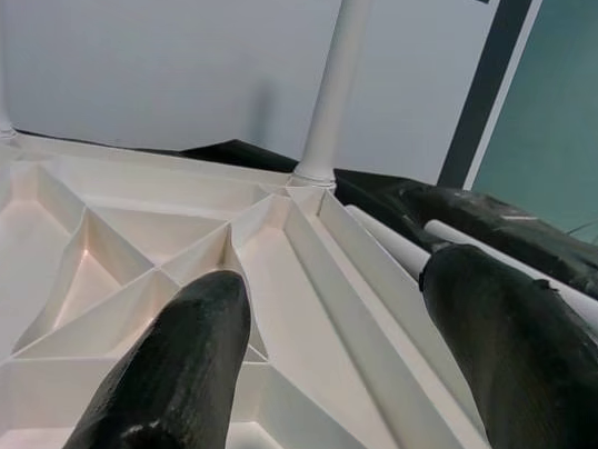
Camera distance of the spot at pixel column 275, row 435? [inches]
6.9 inches
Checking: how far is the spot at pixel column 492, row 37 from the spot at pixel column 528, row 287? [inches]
36.8 inches
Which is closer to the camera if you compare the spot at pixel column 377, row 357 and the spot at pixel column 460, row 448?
The spot at pixel column 460, row 448
